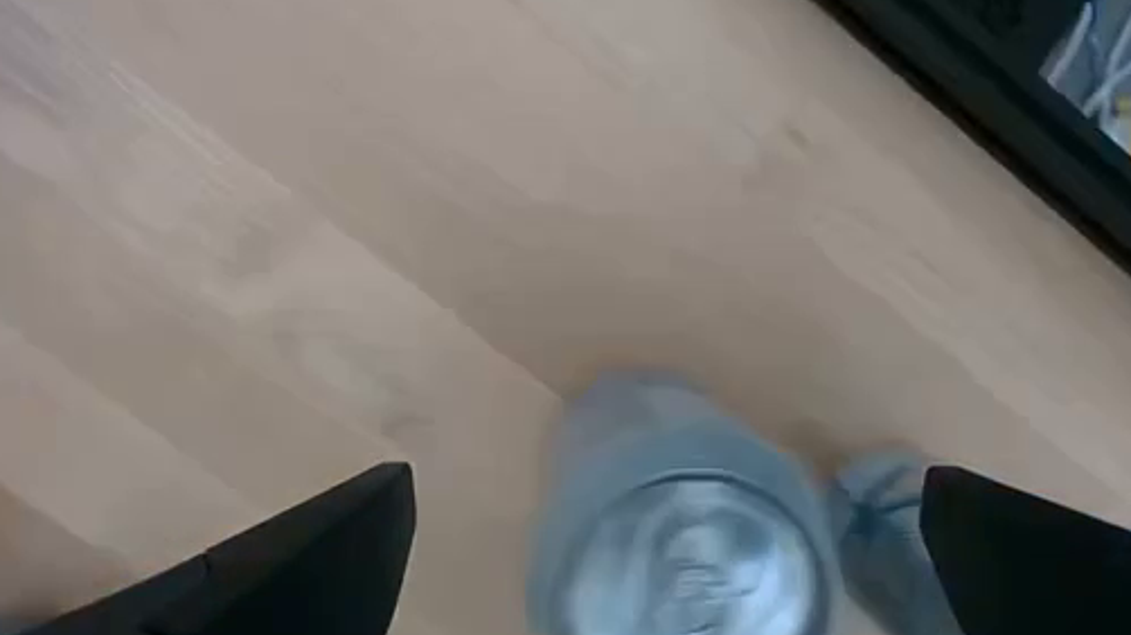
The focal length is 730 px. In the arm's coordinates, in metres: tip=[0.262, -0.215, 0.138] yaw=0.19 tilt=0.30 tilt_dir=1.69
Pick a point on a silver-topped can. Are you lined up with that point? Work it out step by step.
Silver-topped can: pixel (683, 564)
Going straight down, the gripper lands at: (648, 444)
Gap right in the image ≈ 0.006 m
Gap up in the image ≈ -0.023 m
Image right, in the arm's axes = (cos(yaw), sin(yaw)) = (cos(0.19), sin(0.19)) = (0.982, 0.189)
Image up, in the arm's axes = (-sin(yaw), cos(yaw)) = (-0.189, 0.982)
Move = gap right × image right + gap up × image up = 0.006 × (0.982, 0.189) + (-0.023) × (-0.189, 0.982) = (0.010, -0.021) m
New position = tip + move = (0.262, -0.215) + (0.010, -0.021) = (0.272, -0.236) m
Length of the move = √(0.010² + (-0.021)²) = 0.023 m
Lined up (within 0.02 m)? 0.023 ≥ 0.02, so no
